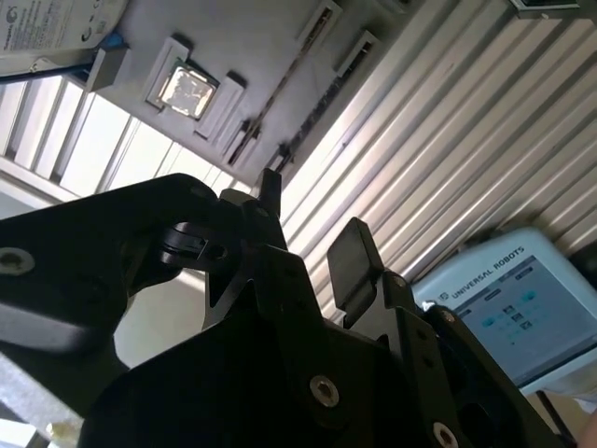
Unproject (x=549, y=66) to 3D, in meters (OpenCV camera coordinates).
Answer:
(0.202, -0.126, 0.292)

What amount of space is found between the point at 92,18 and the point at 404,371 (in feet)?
0.873

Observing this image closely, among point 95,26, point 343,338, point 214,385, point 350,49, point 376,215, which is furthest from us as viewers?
point 376,215

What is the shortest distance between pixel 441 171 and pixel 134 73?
0.272 meters

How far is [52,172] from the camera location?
13.20 inches

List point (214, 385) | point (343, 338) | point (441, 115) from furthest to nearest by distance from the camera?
point (441, 115) → point (343, 338) → point (214, 385)

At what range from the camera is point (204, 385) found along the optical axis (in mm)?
63

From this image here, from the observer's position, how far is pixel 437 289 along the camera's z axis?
1.189ft

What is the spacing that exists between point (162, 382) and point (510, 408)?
0.254 feet

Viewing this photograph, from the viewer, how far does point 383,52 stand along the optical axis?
287mm

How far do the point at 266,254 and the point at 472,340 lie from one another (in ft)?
0.211

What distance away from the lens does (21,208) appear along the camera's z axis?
0.355 meters

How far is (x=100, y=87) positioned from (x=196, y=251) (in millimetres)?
233

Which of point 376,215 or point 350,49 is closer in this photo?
point 350,49

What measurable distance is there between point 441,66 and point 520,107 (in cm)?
8.0

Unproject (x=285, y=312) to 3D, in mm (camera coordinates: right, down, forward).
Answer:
(-2, 18, 76)

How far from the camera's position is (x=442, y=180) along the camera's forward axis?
341 millimetres

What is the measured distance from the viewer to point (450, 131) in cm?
31.8

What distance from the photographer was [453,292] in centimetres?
36.5

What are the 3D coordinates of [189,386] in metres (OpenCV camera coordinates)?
(-0.018, 0.027, 0.062)

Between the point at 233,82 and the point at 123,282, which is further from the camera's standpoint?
the point at 233,82

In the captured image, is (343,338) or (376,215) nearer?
(343,338)

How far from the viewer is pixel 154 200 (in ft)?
0.315
